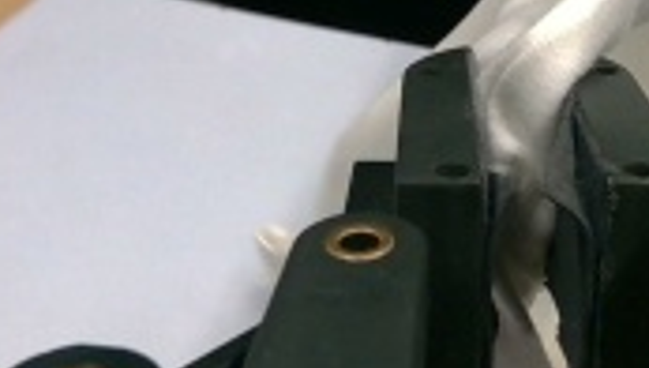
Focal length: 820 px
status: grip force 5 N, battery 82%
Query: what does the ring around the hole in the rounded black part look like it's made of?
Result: It looks like a brass- or copper-colored metal.
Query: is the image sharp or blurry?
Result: Fairly blurry and low-res.
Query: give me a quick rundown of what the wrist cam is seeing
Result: Black gripper parts fill the lower right, with white, fabric-like material bunched between the two jaws. A plain pale surface takes up most of the left side. There's a dark area along the top edge.
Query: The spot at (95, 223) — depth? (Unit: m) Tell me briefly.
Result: 0.441 m or so.
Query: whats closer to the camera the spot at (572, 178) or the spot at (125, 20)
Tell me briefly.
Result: The spot at (572, 178) is the nearer one.
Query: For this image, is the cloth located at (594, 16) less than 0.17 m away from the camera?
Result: Yes
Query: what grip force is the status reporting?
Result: 5 N
